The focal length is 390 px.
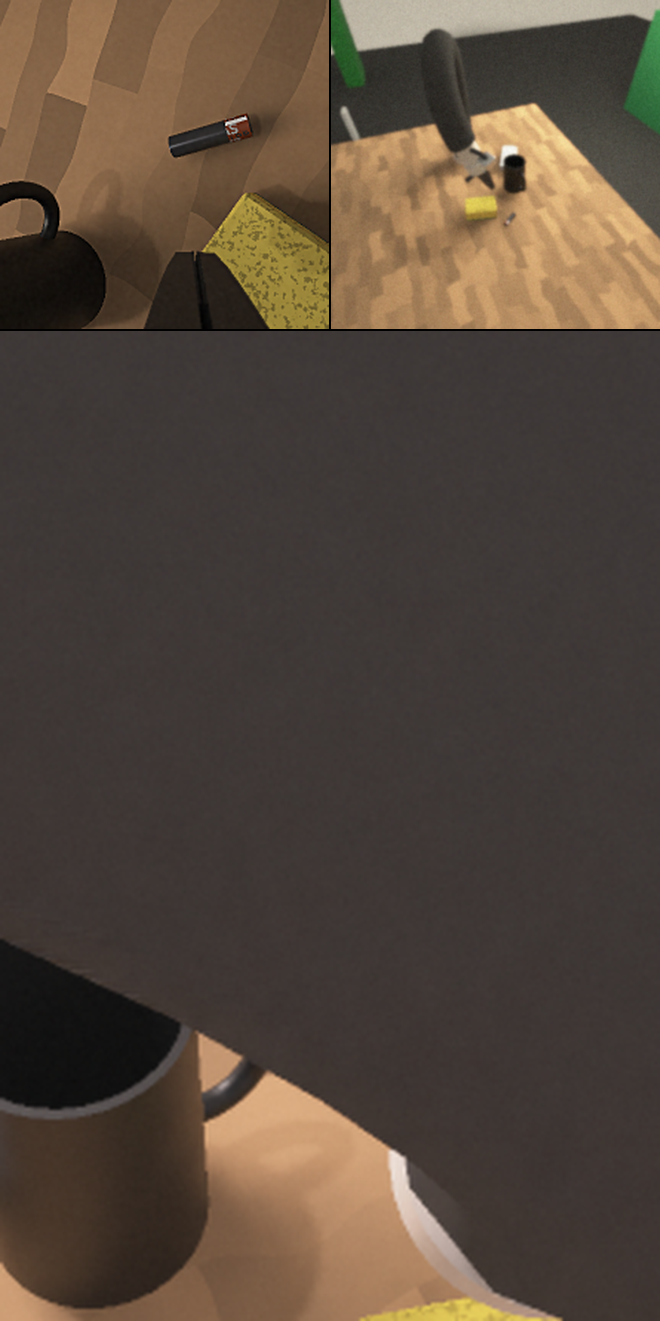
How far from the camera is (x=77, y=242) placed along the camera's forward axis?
261 millimetres

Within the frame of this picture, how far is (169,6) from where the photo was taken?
0.861ft

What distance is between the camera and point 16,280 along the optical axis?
18.7cm

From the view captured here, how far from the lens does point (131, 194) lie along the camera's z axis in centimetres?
26.3

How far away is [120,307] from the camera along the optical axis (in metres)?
0.260

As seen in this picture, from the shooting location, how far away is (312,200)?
0.227 metres

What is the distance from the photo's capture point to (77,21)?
28.3 centimetres

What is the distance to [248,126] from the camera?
0.228 m

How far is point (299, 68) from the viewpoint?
0.235 meters
